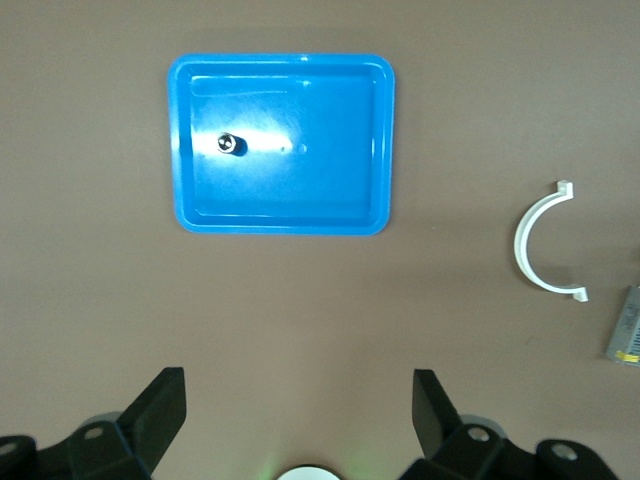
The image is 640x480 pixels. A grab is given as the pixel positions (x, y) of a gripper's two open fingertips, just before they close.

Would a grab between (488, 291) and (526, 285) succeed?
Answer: No

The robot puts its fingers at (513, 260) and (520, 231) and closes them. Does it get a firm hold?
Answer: No

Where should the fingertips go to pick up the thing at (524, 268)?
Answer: [[507, 255], [527, 250]]

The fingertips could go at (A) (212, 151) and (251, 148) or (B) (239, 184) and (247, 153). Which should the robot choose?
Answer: A

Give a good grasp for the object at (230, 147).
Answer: [[228, 160], [235, 128]]

